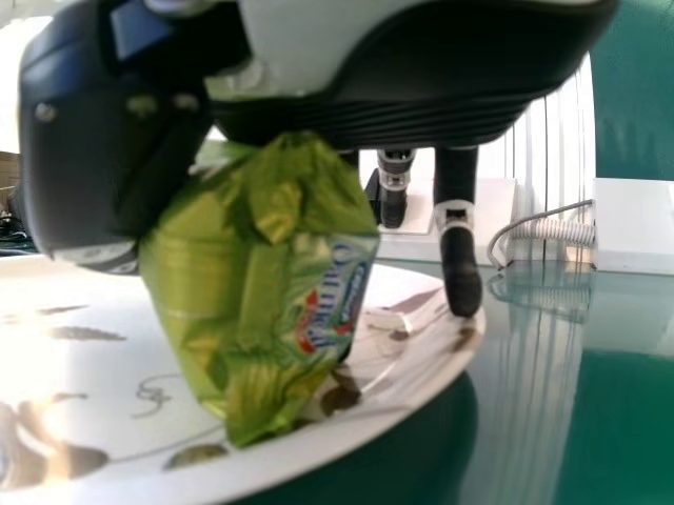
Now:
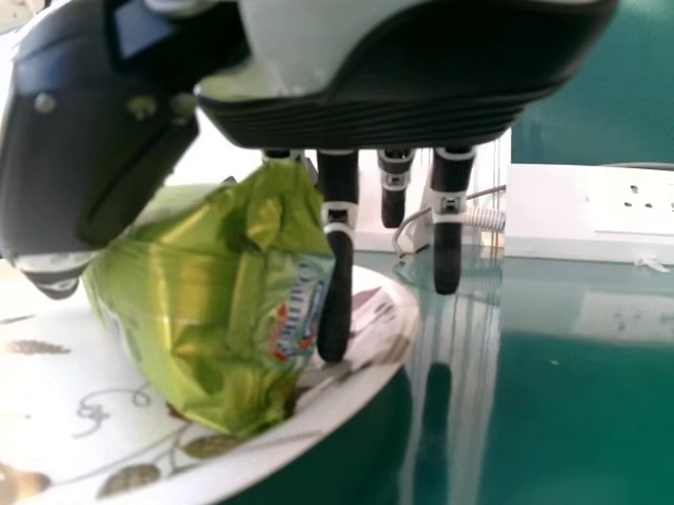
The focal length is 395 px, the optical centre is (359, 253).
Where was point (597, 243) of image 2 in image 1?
out of view
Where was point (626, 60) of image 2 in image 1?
out of view
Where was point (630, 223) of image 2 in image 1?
out of view
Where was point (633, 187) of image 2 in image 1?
out of view
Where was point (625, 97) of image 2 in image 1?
out of view
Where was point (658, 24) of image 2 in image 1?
out of view
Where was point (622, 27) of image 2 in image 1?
out of view
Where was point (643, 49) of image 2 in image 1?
out of view
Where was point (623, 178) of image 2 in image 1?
out of view
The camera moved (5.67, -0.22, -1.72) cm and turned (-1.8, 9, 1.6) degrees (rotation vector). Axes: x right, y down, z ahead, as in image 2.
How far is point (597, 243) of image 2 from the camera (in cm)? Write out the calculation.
Same point in image 1: out of view, so can't triangulate
Estimated depth ≈ 36.0 cm
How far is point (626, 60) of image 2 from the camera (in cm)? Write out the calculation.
Same point in image 1: out of view, so can't triangulate
Estimated depth ≈ 40.7 cm
